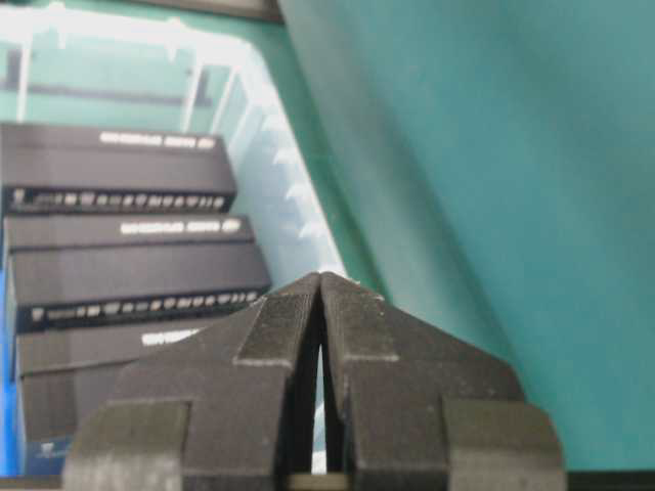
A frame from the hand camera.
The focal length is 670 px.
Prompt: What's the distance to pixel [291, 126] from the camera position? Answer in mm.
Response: approximately 694 mm

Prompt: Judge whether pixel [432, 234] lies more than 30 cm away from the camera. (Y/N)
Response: Y

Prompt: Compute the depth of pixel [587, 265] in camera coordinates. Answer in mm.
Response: approximately 465 mm

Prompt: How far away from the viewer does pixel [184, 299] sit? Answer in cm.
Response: approximately 38.6 cm

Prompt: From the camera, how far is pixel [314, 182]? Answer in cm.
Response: approximately 65.5 cm

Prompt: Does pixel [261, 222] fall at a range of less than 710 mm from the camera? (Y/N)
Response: Y

